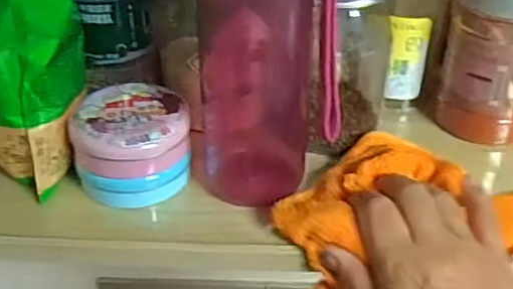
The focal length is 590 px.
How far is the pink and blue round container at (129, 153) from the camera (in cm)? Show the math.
Edges: (129, 83), (129, 209)
Actual size ~ 9.2 cm
Size in the image = 209 - 83 = 126 px
Depth = focal length * actual size / size in the image = 590 * 9.2 / 126 = 43.1 cm
